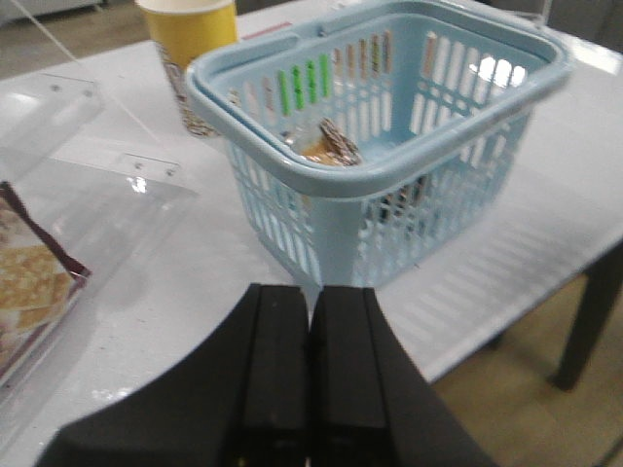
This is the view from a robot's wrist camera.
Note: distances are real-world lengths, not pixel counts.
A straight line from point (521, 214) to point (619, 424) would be 89.8 cm long.
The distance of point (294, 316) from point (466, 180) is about 37.7 cm.
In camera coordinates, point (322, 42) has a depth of 50.0 cm.
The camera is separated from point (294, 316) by 10.0 cm.
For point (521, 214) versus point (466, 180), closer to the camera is point (466, 180).
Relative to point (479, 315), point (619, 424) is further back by 67.3 cm.
